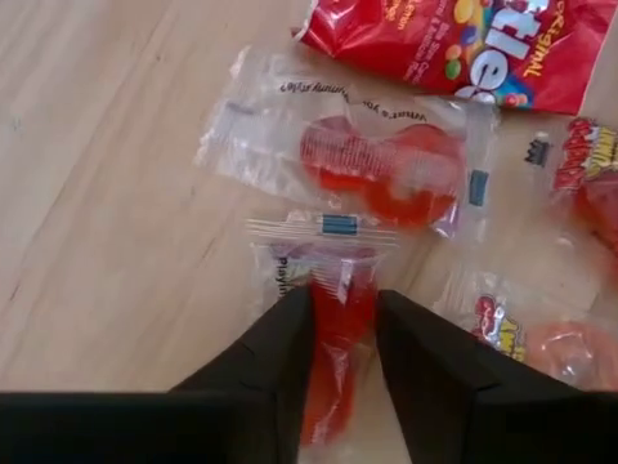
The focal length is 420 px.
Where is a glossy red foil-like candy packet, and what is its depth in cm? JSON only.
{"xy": [504, 52], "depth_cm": 9.0}
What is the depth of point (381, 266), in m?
0.096
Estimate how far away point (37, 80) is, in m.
0.097
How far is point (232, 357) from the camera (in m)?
0.069
